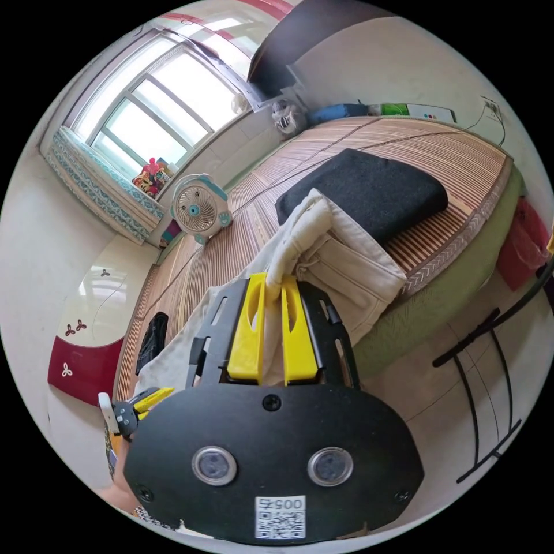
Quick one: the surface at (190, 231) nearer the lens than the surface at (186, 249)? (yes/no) yes
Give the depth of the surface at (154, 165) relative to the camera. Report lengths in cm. about 131.5 centimeters
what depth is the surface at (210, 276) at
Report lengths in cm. about 64.3 centimeters
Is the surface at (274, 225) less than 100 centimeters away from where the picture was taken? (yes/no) yes
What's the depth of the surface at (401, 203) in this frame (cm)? about 23.8 centimeters
